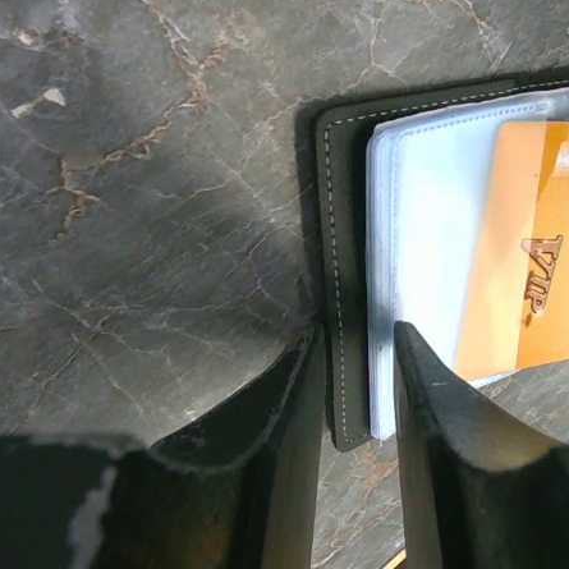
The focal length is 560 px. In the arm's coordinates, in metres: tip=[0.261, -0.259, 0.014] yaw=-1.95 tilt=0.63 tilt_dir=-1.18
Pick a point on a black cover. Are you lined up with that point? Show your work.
Black cover: at (345, 122)
Where the gripper would land if it went straight down: (355, 331)
Error right in the image ≈ -0.002 m
Error up in the image ≈ 0.055 m
Image right, in the arm's axes = (cos(yaw), sin(yaw)) = (cos(-1.95), sin(-1.95)) = (-0.370, -0.929)
Image up, in the arm's axes = (-sin(yaw), cos(yaw)) = (0.929, -0.370)
Move = error right · image right + error up · image up = -0.002 · (-0.370, -0.929) + 0.055 · (0.929, -0.370) = (0.052, -0.018) m
New position = tip + move = (0.261, -0.259) + (0.052, -0.018) = (0.313, -0.277) m
Distance to move = √(0.052² + (-0.018)²) = 0.055 m
Lined up (within 0.02 m)? 0.055 ≥ 0.02, so no
